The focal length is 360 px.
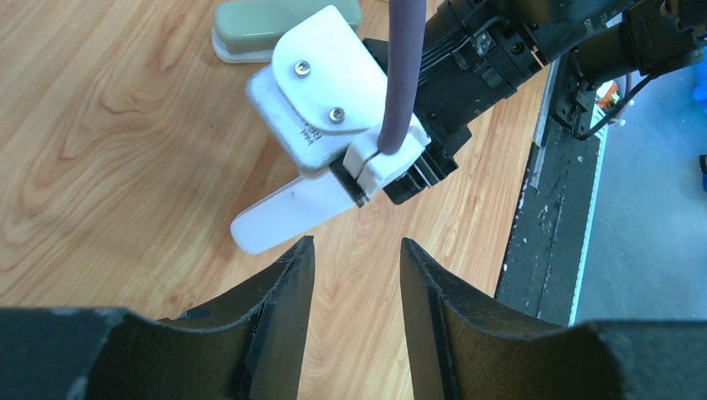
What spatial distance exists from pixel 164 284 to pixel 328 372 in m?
0.138

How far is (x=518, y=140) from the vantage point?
419 mm

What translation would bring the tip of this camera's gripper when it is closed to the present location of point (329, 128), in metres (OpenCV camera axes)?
(-0.009, -0.042, -0.031)

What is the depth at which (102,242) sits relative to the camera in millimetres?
223

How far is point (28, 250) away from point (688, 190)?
843 mm

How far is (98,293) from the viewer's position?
219 millimetres

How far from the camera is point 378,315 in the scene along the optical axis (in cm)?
30.8

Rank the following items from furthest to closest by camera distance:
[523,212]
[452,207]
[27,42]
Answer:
[523,212]
[452,207]
[27,42]

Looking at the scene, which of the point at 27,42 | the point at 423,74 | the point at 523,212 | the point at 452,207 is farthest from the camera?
the point at 523,212

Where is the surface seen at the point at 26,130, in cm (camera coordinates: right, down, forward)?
(-19.8, -4.3, 21.2)

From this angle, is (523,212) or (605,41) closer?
(523,212)

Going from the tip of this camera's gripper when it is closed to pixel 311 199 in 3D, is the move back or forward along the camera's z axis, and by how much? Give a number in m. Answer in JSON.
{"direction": "forward", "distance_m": 0.058}

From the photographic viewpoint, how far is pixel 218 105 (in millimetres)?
265

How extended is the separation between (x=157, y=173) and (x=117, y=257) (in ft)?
0.194

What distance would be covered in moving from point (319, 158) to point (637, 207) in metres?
0.575

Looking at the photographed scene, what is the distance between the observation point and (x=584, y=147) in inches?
18.54

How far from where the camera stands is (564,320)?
16.20 inches

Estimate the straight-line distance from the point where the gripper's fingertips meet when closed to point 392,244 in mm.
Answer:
176

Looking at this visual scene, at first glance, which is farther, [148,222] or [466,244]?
[466,244]

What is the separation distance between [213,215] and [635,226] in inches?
22.03

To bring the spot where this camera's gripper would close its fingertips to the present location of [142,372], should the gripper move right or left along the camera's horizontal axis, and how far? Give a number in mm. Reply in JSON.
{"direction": "left", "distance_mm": 20}

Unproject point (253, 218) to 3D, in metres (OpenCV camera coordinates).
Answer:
(-0.067, 0.010, 0.226)

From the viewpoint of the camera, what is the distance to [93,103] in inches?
9.01

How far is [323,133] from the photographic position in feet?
0.392

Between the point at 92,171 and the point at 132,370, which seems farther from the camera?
the point at 92,171

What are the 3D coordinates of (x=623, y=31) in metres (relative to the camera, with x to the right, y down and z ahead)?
(0.307, -0.201, 0.416)

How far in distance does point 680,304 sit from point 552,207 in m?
0.321
